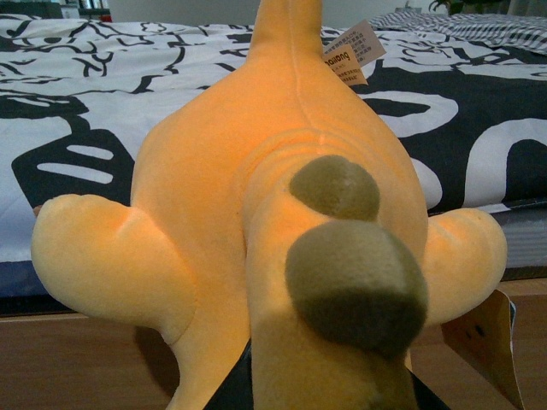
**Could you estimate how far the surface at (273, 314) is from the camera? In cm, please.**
6.2 cm

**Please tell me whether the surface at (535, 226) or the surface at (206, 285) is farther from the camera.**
the surface at (535, 226)

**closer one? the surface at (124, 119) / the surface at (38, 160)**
the surface at (38, 160)

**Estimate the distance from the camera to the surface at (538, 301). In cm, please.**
26.7 cm

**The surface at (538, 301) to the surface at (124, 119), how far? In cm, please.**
35.5 cm

